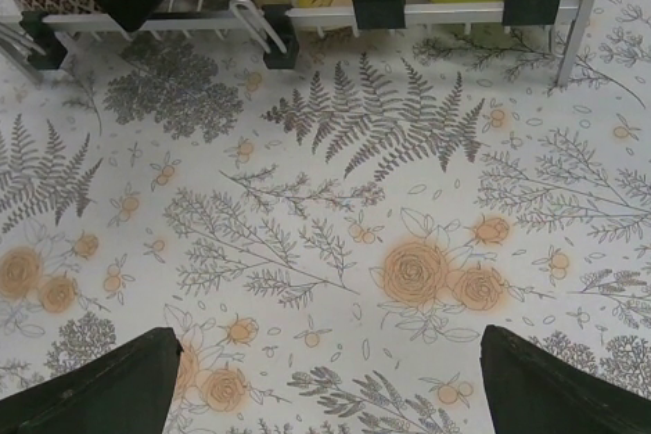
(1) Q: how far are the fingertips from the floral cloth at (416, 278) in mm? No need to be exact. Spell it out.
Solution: two hundred three millimetres
